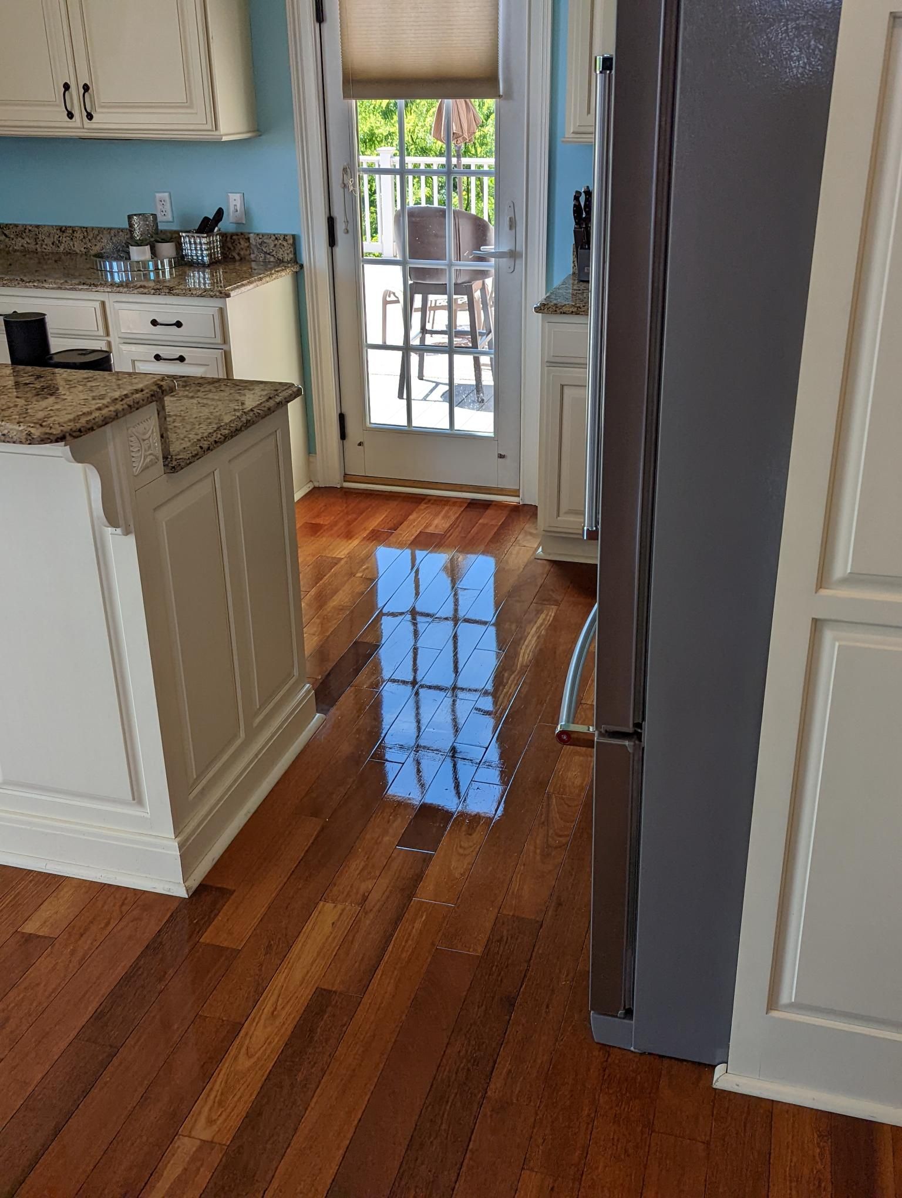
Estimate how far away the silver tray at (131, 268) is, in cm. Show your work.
Edge pixels: (96, 269), (177, 270)
Real size: about 30.9 cm
Size in pixels = sqrt((177 - 96)^2 + (270 - 269)^2) = 81 px
Focal length: about 1120 px
Depth = focal length * real size / size in pixels = 1120 * 30.9 / 81 = 427.3 cm
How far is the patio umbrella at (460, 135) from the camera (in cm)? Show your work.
Edge pixels: (477, 112), (458, 205)
Real size: about 34.8 cm
Size in pixels = sqrt((477 - 458)^2 + (205 - 112)^2) = 95 px
Depth = focal length * real size / size in pixels = 1120 * 34.8 / 95 = 410.3 cm
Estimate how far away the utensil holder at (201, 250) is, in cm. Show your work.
Edge pixels: (180, 248), (222, 248)
Real size: about 16.1 cm
Size in pixels = 222 - 180 = 42 px
Depth = focal length * real size / size in pixels = 1120 * 16.1 / 42 = 429.3 cm
